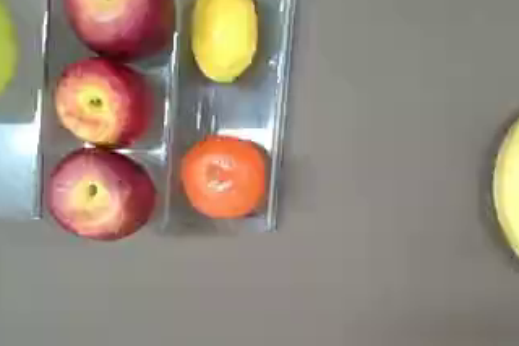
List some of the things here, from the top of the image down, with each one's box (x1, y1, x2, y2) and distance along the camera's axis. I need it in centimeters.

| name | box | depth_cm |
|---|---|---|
| red apple | [54, 58, 152, 146] | 47.7 |
| red apple | [47, 148, 156, 240] | 48.4 |

